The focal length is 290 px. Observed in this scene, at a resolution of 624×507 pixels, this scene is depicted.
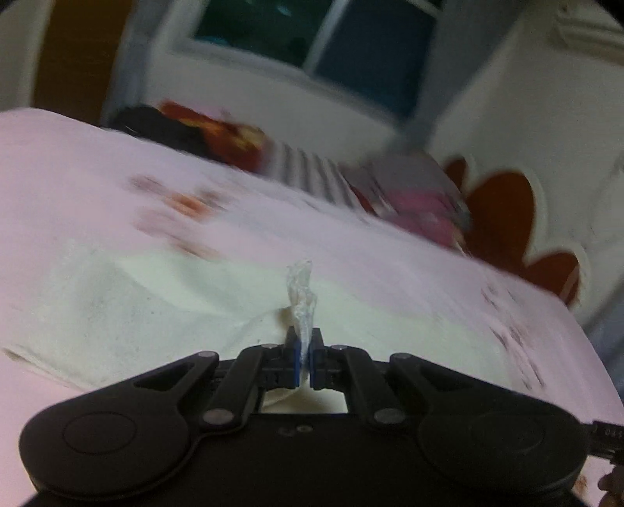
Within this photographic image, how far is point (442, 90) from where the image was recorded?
1512 mm

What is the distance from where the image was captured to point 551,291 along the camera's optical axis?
2.970ft

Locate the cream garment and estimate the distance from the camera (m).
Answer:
(128, 308), 0.200 m

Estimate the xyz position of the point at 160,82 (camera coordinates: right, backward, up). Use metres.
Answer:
(-0.919, -1.397, 1.155)

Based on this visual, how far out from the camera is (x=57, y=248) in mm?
196

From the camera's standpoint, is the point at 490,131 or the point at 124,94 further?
the point at 490,131

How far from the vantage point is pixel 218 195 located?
37.4cm

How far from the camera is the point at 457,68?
1.394m

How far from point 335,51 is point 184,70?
958 millimetres

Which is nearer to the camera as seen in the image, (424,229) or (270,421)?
(270,421)

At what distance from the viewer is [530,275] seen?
1.042m

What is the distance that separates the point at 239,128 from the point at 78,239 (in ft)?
3.999

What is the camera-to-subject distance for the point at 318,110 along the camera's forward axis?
1.674m

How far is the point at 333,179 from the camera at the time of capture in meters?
1.538

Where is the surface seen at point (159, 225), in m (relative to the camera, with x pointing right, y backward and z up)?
(-0.157, -0.281, 0.042)

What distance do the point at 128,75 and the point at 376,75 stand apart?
1.564 m

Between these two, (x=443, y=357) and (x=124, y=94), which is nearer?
(x=443, y=357)

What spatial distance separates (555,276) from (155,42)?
249.6 centimetres

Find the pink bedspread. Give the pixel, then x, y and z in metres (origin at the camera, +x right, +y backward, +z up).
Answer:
(410, 280), at (0.157, -0.416, -0.024)
